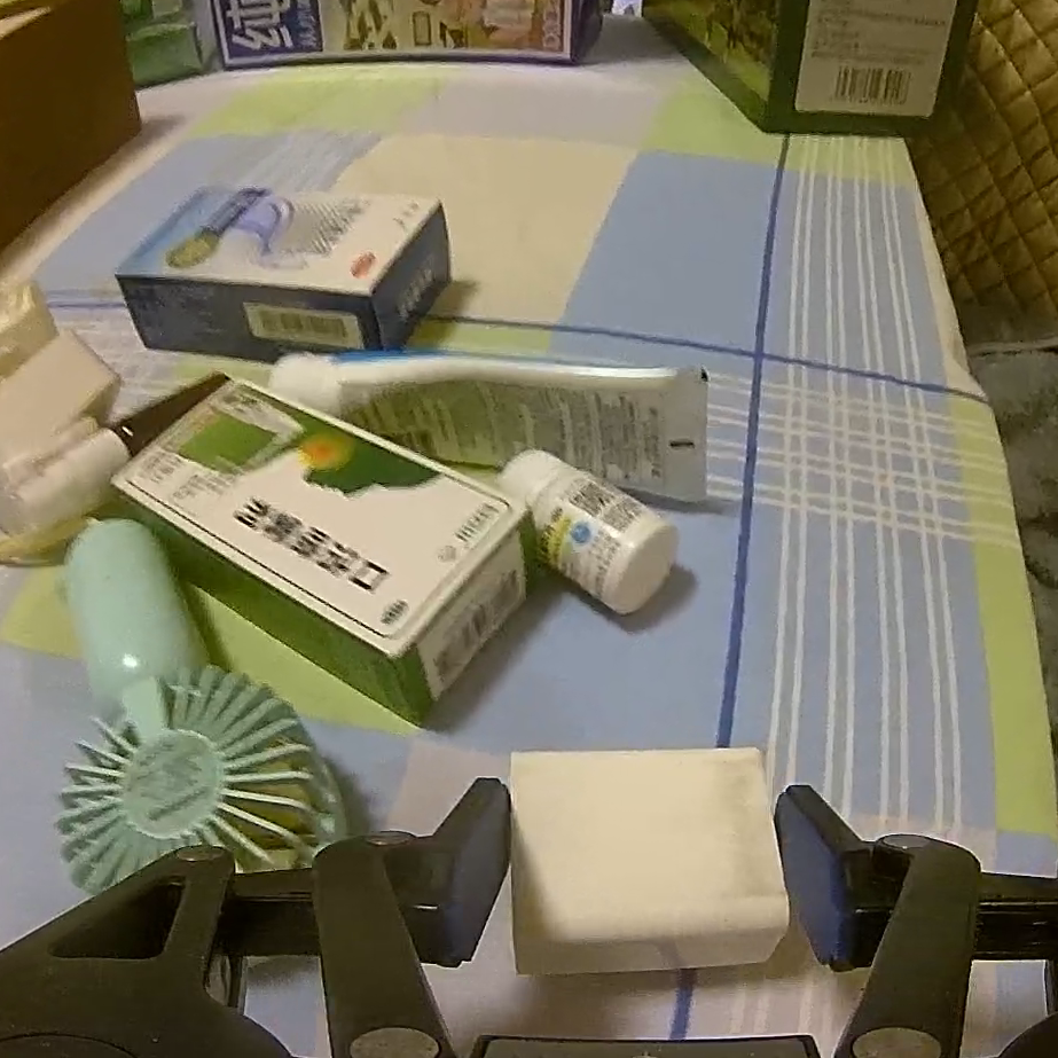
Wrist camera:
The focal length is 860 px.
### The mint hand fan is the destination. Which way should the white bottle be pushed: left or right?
left

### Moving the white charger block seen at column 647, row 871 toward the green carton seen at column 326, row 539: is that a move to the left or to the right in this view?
left

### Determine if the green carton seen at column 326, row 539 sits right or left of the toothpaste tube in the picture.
left

